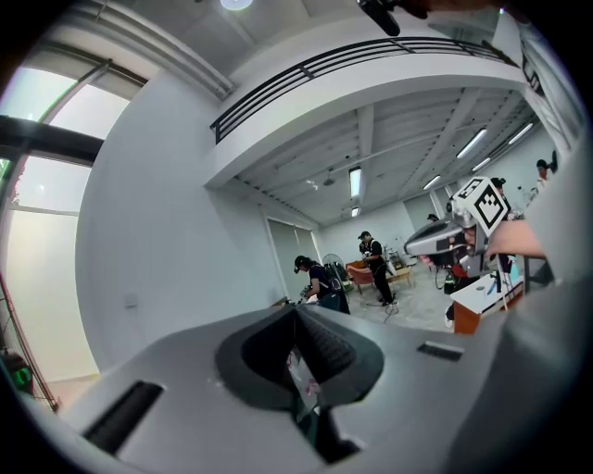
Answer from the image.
<question>What's the camera depth reading for the surface at column 391, row 295? Tell me briefly.</question>
<answer>The surface at column 391, row 295 sits about 2.53 m away.</answer>
<question>depth from camera for the surface at column 219, row 253
Tell me briefly.</question>
<answer>1.36 m.</answer>
<question>Find the distance between the surface at column 342, row 127 and the camera. Tell me briefly.</question>
<answer>Around 1.42 m.</answer>
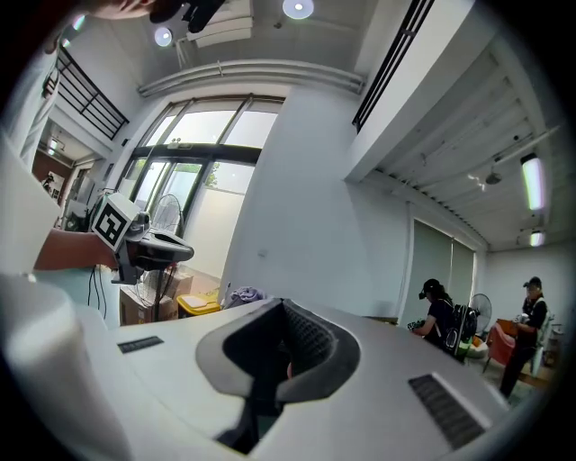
<question>What's the camera depth reading for the surface at column 328, row 268? Tell me briefly.</question>
<answer>The surface at column 328, row 268 sits about 1.44 m away.</answer>
<question>depth from camera for the surface at column 337, row 150
Tell me briefly.</question>
<answer>1.67 m.</answer>
<question>Find the distance between the surface at column 382, row 314 and the camera. Tell me briefly.</question>
<answer>Around 1.39 m.</answer>
